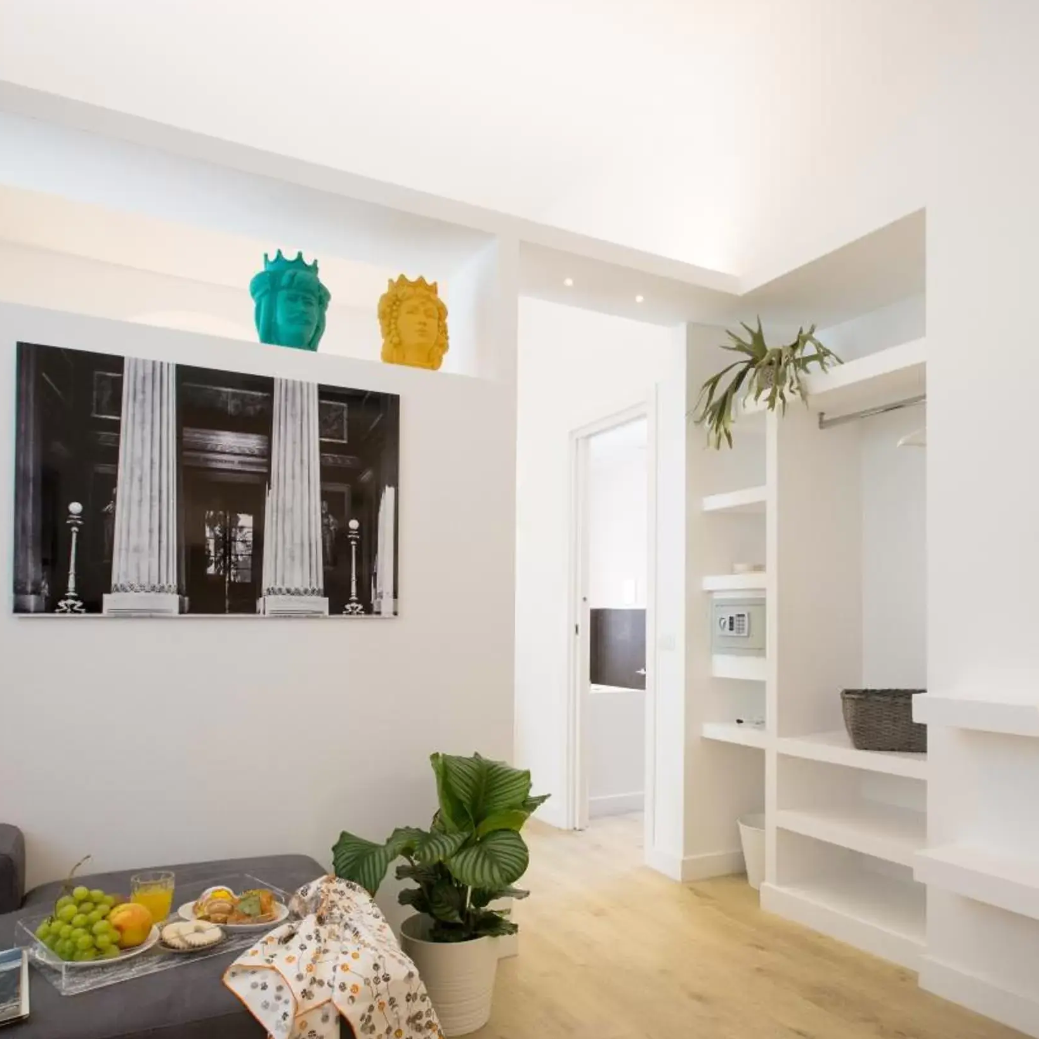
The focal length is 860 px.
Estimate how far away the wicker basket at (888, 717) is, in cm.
309.2
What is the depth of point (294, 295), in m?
2.832
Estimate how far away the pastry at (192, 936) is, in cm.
179.8
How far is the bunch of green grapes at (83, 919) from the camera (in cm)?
171.4
